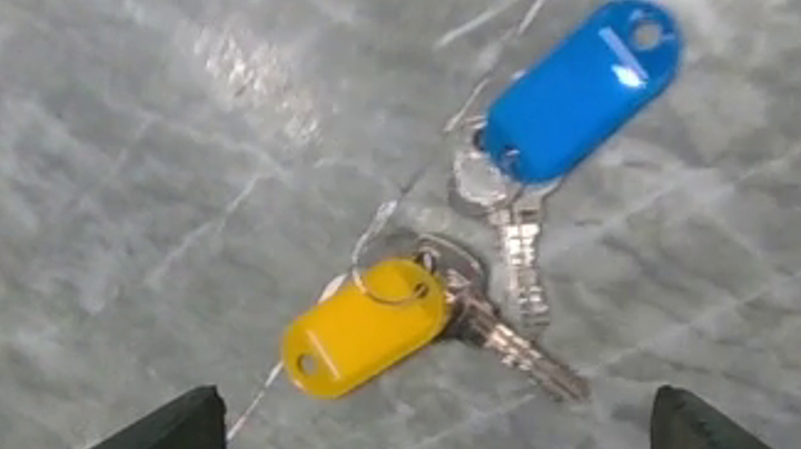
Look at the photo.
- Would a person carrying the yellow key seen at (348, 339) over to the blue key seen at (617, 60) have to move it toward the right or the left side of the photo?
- right
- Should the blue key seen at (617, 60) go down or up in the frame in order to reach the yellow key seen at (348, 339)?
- down
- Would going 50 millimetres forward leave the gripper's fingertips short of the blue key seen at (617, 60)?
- yes
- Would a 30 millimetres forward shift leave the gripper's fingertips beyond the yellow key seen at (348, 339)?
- no
